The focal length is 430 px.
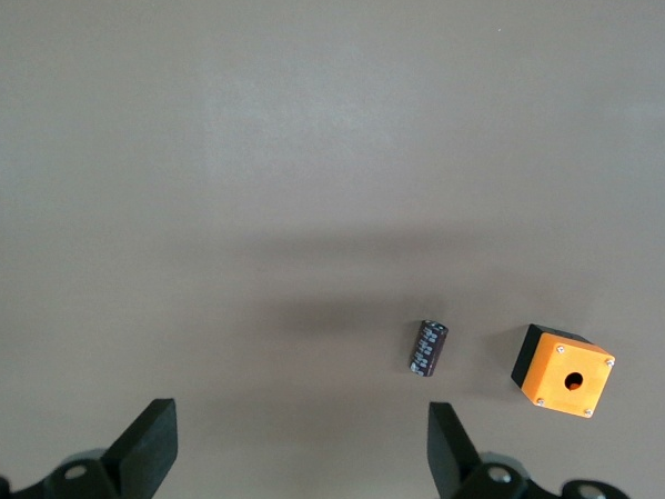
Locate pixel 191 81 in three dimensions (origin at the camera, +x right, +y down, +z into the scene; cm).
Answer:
(-15.4, -18.4, 47.2)

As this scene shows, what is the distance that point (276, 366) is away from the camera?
1.745ft

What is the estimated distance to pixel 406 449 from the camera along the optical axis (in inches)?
21.83

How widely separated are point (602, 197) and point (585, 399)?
23.3 centimetres

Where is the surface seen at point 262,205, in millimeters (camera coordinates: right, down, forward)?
(-80, -51, 496)

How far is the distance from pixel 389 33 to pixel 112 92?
309 millimetres

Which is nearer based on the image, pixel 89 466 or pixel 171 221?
pixel 89 466

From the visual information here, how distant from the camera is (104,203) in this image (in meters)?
0.495

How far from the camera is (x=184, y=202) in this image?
495mm

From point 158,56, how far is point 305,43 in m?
0.161

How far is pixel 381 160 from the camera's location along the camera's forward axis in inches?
19.21

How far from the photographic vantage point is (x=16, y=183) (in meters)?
0.490

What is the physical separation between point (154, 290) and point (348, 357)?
247 millimetres

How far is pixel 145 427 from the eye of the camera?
0.418 ft

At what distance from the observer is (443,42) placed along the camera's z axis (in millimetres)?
466

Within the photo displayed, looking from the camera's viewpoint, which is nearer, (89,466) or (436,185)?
(89,466)

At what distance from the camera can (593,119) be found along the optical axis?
18.97 inches

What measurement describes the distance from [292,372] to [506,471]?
0.451m

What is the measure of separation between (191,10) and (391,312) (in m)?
0.403

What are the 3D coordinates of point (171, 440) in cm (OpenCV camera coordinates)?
(-5.5, 6.5, 14.4)

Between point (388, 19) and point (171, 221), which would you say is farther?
point (171, 221)
